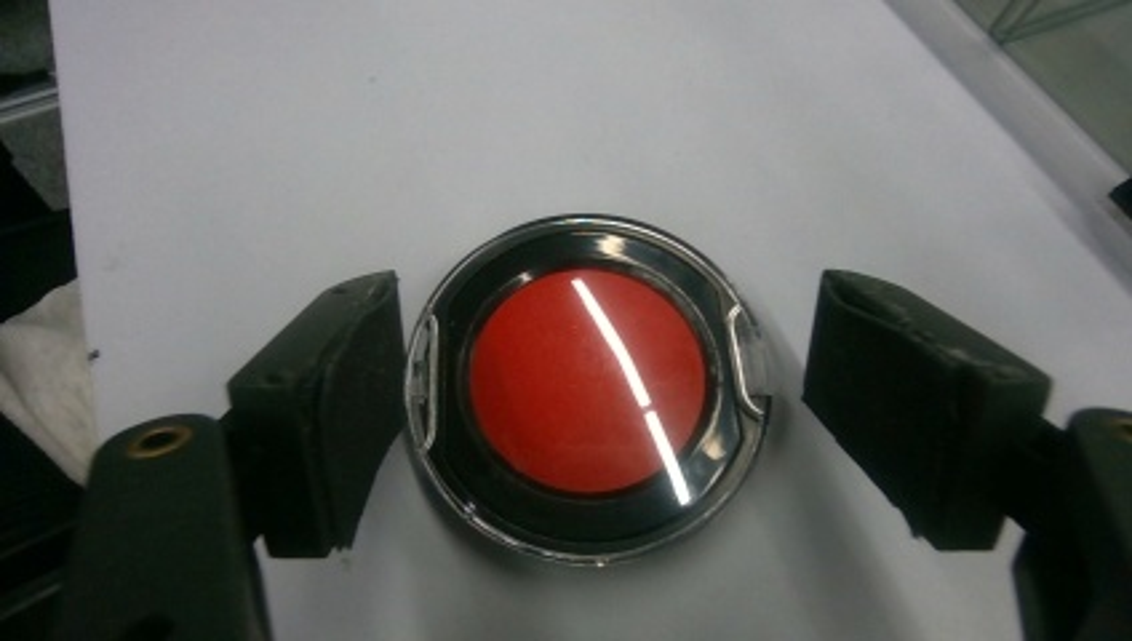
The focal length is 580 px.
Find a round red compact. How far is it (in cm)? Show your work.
Location: (588, 396)
Edge pixels: (460, 514), (709, 264)
Size in the image = sqrt((709 - 460)^2 + (514 - 264)^2) = 353 px
Real size ≈ 6.1 cm
Depth = focal length * real size / size in the image = 580 * 6.1 / 353 = 10.0 cm
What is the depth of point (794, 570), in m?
0.093
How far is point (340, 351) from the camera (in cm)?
7.0
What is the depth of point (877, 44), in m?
0.140
